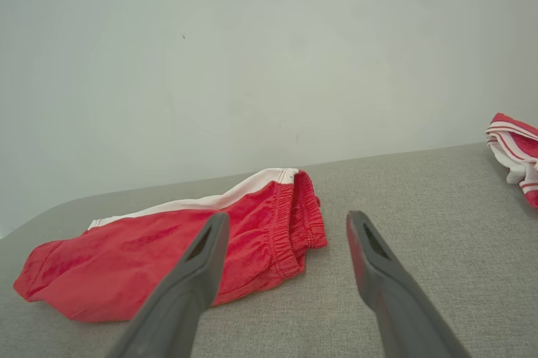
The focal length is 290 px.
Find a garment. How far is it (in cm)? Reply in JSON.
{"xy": [94, 273], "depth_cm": 30.3}
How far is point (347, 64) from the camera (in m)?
0.570
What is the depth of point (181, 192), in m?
0.486
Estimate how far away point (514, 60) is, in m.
0.525
